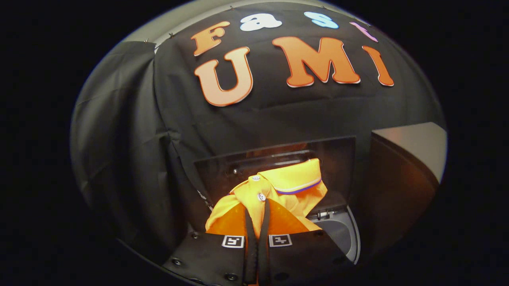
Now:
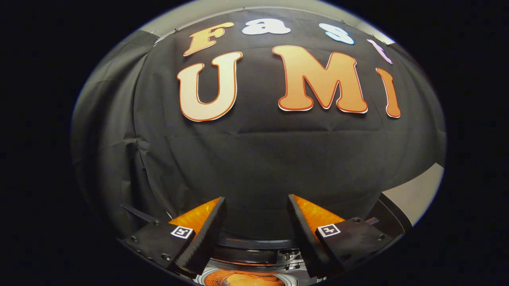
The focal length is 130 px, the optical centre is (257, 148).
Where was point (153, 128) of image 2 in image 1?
[181, 119]
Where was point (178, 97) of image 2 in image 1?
[201, 90]
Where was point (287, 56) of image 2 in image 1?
[285, 45]
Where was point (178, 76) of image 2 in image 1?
[195, 73]
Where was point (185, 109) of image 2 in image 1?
[210, 98]
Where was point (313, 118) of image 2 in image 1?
[316, 91]
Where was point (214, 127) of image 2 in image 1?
[238, 108]
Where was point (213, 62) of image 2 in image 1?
[225, 57]
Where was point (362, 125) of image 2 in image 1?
[358, 92]
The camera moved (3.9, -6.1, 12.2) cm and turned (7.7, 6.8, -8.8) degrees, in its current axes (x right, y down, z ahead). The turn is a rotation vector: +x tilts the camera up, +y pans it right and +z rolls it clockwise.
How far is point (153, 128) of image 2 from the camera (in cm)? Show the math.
In image 1: (181, 119)
Lens distortion: too large to triangulate
Depth by eye ≈ 49.7 cm
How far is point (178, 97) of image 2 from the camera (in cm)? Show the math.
In image 1: (201, 90)
Lens distortion: too large to triangulate
Depth by eye ≈ 48.0 cm
